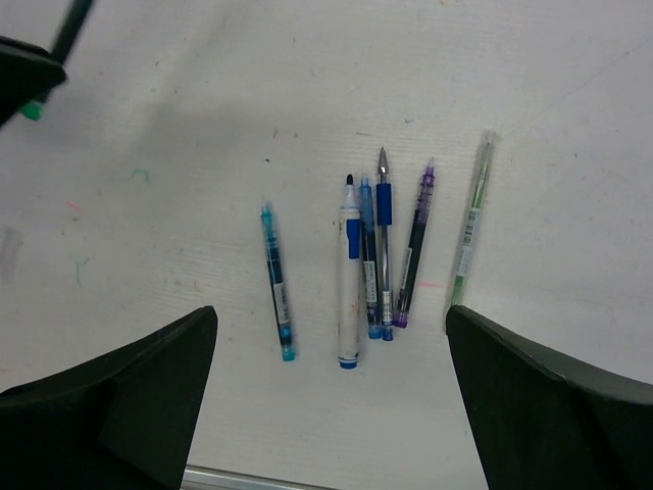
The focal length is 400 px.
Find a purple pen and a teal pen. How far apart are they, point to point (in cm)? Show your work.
Purple pen: at (413, 250), depth ≈ 28.3 cm
Teal pen: at (278, 282), depth ≈ 29.3 cm
Gap in the image plane ≈ 9.9 cm
Depth gap = 29.3 − 28.3 = 1.0 cm
Total distance = √(gap in the image plane² + depth gap²) = √(9.9² + 1.0²) = 10.0 cm
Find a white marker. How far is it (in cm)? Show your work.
Position in the image: (348, 291)
Opposite edges: (349, 174), (349, 369)
Size in pixels = 369 − 174 = 195 px
Actual size ≈ 13.9 cm
Distance from the camera = focal length × actual size / size in pixels = 400 × 13.9 / 195 = 28.5 cm
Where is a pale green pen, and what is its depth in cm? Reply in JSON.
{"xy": [469, 221], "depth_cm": 27.7}
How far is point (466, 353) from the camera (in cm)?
12.9
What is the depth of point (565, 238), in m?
0.280
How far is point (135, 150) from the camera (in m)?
0.299
